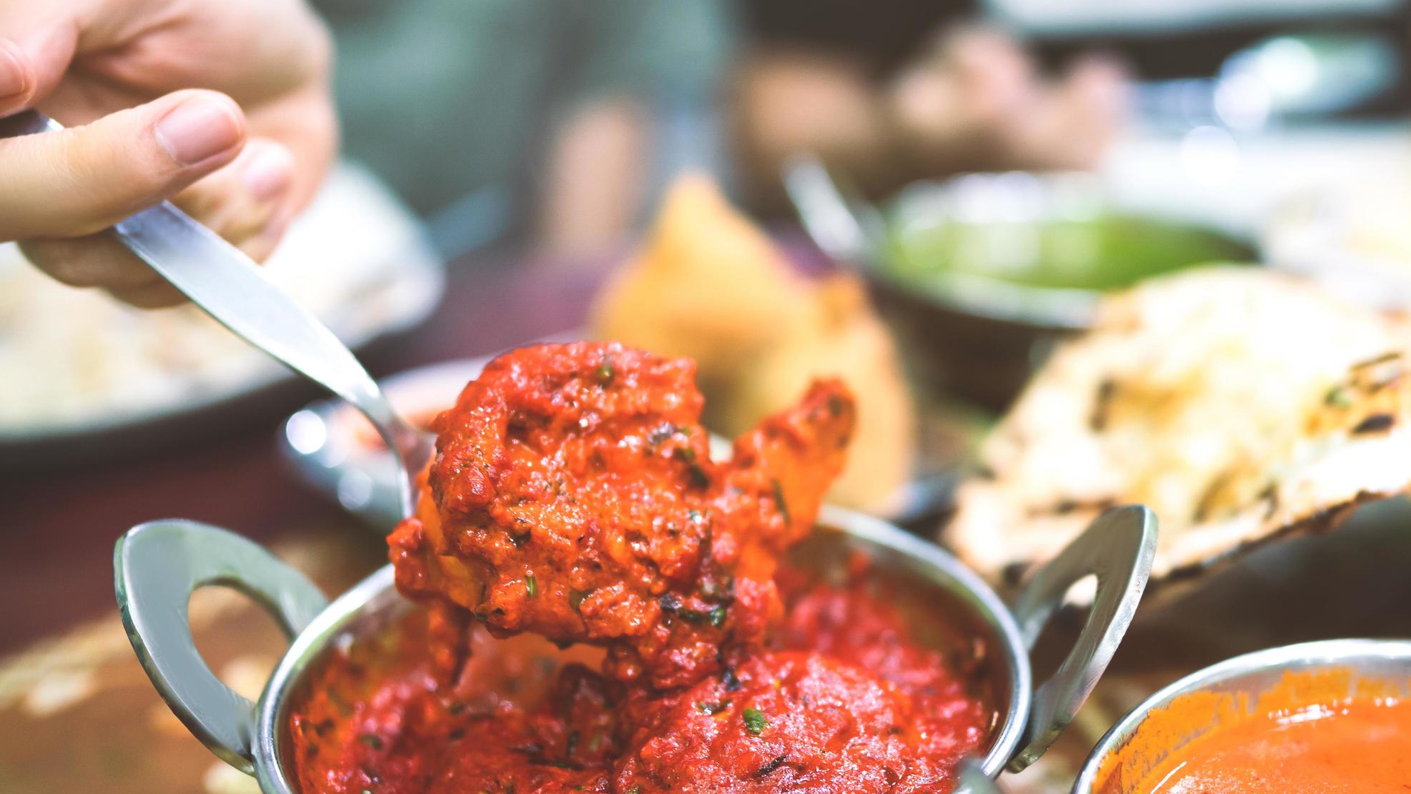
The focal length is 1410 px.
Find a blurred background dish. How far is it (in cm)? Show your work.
Location: (1015, 270)
Edge pixels: (879, 300), (1240, 241)
Apparent size = √((1240 − 879)² + (300 − 241)²) = 366 px
Real size ≈ 12.9 cm
Distance from the camera = focal length × real size / apparent size = 1410 × 12.9 / 366 = 49.7 cm
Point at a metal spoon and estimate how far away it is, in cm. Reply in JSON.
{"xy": [214, 278], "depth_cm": 24.5}
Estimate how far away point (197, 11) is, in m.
0.281
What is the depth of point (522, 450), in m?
0.229
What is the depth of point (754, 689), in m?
0.231
